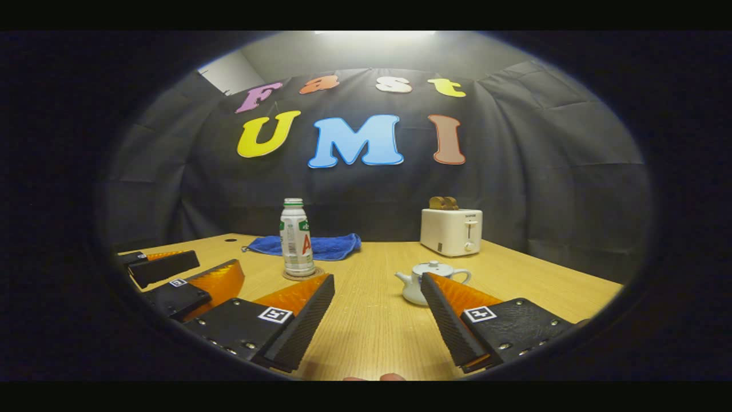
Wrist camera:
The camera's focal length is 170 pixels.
### Which lies at a shorter distance from the camera: the small white teapot at (414, 292) or the bottle at (296, 238)? Format: JSON
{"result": "small white teapot"}

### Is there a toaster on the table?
Yes, there is.

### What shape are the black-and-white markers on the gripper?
The markers are square.

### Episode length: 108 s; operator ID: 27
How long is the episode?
The episode is 108 seconds long.

### Please determine how far apart the small white teapot at (414, 292) and the bottle at (296, 238) are. Give it in inches. Format: JSON
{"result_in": 9.4}

### Along the viewing direction, how far away is pixel (340, 100)? Give it in inches. Format: JSON
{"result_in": 23.7}

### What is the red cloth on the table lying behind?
The cloth is blue, not red, and it lies behind the bottle.

